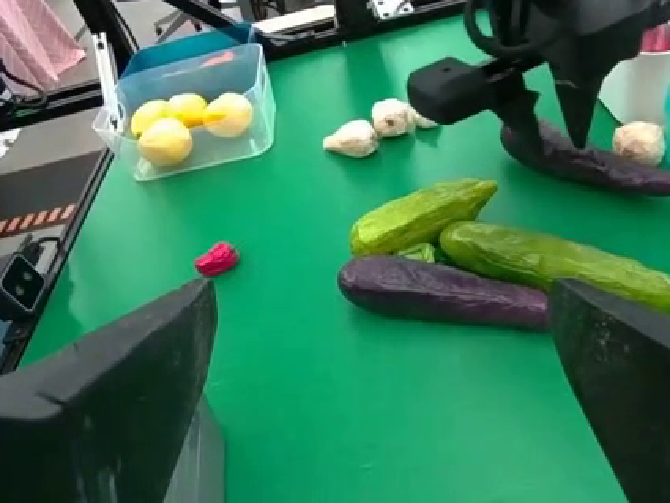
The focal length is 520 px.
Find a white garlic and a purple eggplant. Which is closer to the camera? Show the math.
White garlic: pixel (637, 142), depth: about 44.5 cm
Purple eggplant: pixel (399, 287), depth: about 37.4 cm
Compare the depths: 37.4 < 44.5
Closer: purple eggplant
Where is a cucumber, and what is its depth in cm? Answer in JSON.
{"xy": [525, 257], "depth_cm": 37.2}
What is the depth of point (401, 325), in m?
0.393
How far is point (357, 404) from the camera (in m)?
0.352
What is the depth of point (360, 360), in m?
0.379
